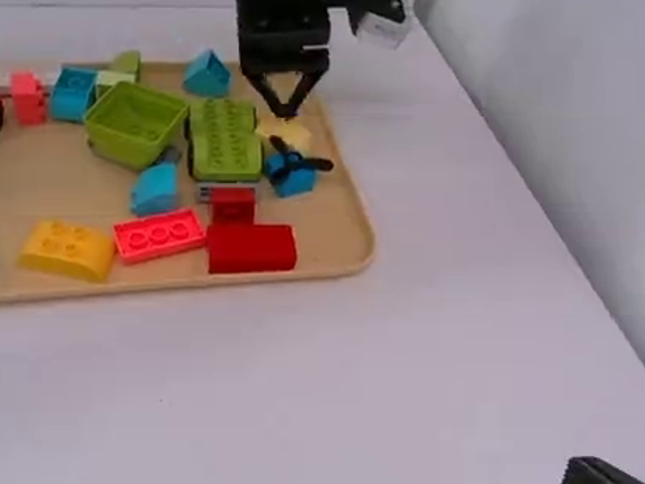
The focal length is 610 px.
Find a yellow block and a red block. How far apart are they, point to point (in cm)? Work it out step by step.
Yellow block: at (59, 248), depth ≈ 41.8 cm
Red block: at (242, 248), depth ≈ 44.2 cm
Difference across the image ≈ 12.5 cm
Depth difference = 44.2 − 41.8 = 2.4 cm
Distance = √(difference across the image² + depth difference²) = √(12.5² + 2.4²) = 12.7 cm
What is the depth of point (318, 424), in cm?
38.7
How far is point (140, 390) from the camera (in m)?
0.39
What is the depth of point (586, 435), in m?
0.41
